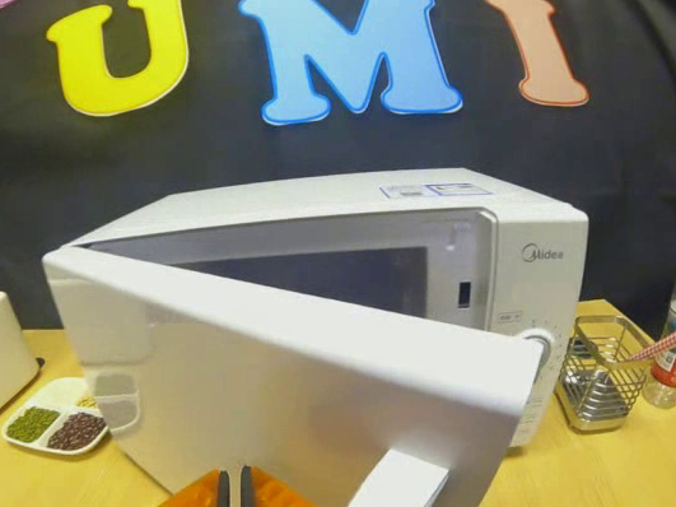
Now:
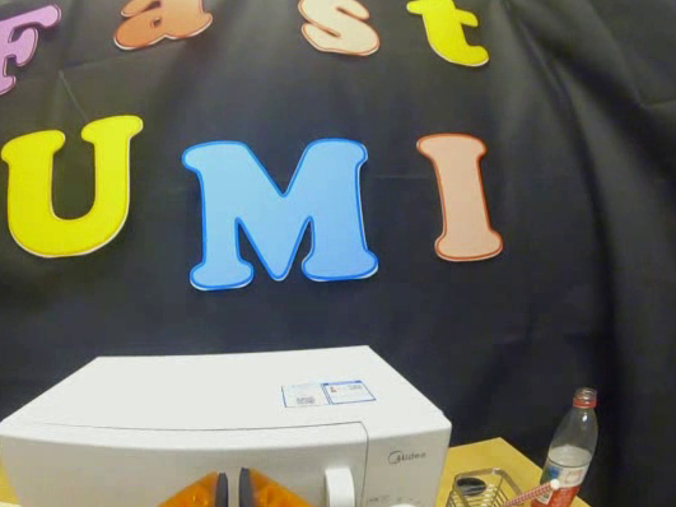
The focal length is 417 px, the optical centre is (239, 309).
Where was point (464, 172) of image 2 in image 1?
[536, 25]
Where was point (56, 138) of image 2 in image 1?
[102, 11]
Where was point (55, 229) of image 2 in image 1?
[113, 88]
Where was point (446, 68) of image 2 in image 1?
out of view
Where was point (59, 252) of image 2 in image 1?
[119, 109]
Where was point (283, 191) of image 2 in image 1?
[351, 30]
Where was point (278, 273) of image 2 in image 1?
[356, 105]
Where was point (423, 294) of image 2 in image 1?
[512, 135]
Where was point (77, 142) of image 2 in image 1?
[124, 10]
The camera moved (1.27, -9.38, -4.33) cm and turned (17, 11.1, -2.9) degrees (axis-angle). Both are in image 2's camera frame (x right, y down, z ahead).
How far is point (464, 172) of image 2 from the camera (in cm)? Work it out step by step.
Same point in image 1: (536, 25)
Lens distortion: too large to triangulate
Estimated depth ~ 70.6 cm
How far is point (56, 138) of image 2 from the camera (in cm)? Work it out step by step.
Same point in image 1: (102, 11)
Lens distortion: too large to triangulate
Estimated depth ~ 72.8 cm
